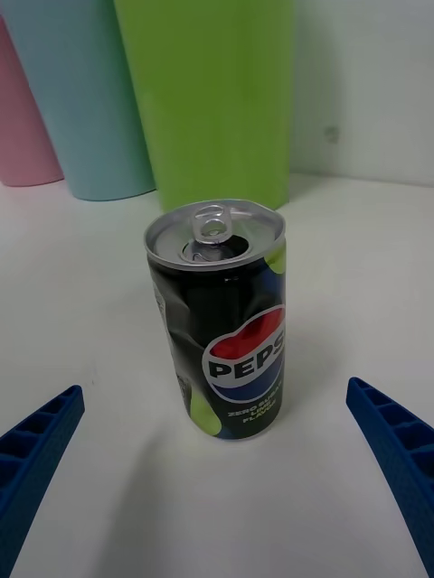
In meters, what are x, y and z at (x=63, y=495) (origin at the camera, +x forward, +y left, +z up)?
(0.159, 0.068, -0.093)

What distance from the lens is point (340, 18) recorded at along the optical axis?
346 mm

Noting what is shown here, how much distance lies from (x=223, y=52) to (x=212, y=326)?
0.247 m

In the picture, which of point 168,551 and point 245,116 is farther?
point 245,116

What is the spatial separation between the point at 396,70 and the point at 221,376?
0.369m

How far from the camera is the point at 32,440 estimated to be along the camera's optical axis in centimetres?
10.6

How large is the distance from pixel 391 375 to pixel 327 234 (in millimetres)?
163

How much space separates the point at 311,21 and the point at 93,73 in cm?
22.9

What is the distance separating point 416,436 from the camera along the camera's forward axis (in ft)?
0.351

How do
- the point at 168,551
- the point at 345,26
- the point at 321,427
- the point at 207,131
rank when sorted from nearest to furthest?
the point at 168,551
the point at 321,427
the point at 207,131
the point at 345,26

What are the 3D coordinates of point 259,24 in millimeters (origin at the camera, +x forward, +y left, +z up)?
(270, -36, 205)

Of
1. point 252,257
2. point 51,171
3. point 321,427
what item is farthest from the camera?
point 51,171

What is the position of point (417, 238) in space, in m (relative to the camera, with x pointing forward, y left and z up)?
(0.303, -0.175, 0.045)

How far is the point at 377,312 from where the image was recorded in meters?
0.235

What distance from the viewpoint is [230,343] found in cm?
13.2

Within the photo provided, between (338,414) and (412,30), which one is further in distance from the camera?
(412,30)

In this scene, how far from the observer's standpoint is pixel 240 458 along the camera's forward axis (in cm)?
16.6

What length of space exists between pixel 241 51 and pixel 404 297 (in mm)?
224

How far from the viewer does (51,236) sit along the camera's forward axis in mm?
379

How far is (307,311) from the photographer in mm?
243

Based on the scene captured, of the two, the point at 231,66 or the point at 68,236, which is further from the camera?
the point at 68,236

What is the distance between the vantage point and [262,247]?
0.402ft

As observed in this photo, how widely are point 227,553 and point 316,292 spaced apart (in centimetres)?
17.4
